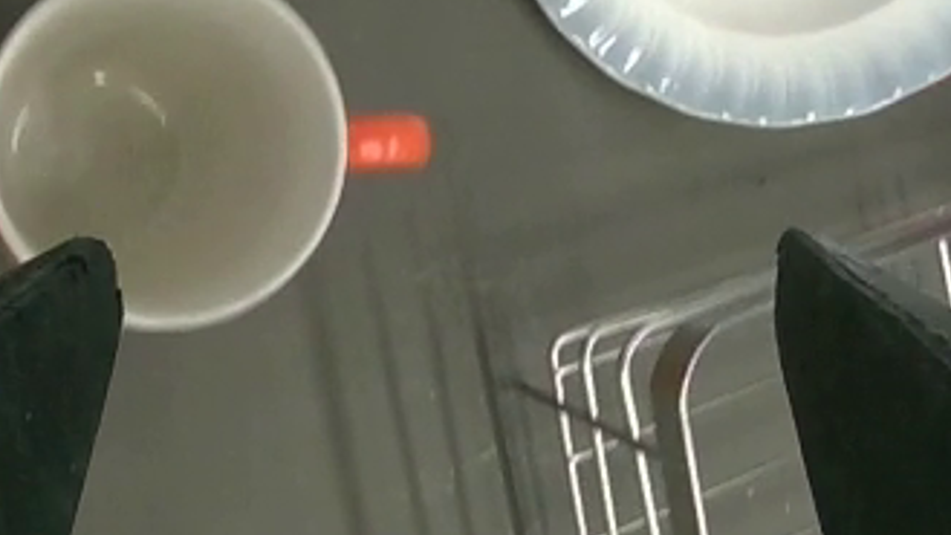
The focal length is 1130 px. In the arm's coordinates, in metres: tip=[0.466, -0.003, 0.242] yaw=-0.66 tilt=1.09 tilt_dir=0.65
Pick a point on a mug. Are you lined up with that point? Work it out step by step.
Mug: pixel (160, 114)
Spot straight below the gripper: (197, 278)
Offset right in the picture ~ 0.004 m
Offset up in the picture ~ 0.051 m
Picture right, in the arm's axes = (cos(yaw), sin(yaw)) = (cos(-0.66), sin(-0.66)) = (0.790, -0.613)
Picture up, in the arm's axes = (-sin(yaw), cos(yaw)) = (0.613, 0.790)
Move = offset right * picture right + offset up * picture up = 0.004 * (0.790, -0.613) + 0.051 * (0.613, 0.790) = (0.034, 0.038) m
Goal = tip + move = (0.466, -0.003) + (0.034, 0.038) = (0.500, 0.035) m
Distance to move = sqrt(0.034**2 + 0.038**2) = 0.051 m
Lined up (within 0.02 m)? 0.051 >= 0.02, so no
